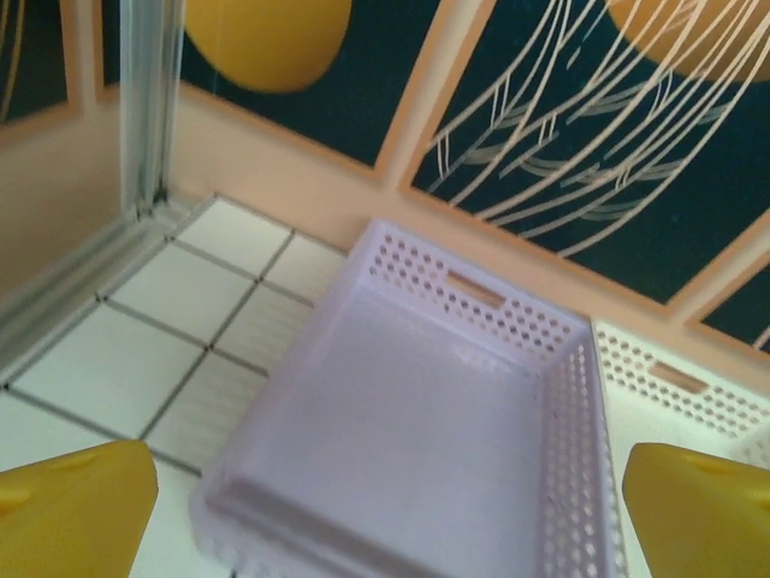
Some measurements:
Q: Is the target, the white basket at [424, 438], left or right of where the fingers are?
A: Right.
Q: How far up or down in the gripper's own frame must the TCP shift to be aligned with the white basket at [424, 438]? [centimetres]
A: Down 22.7 centimeters.
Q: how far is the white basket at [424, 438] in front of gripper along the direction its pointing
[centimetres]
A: 24.6 centimeters.
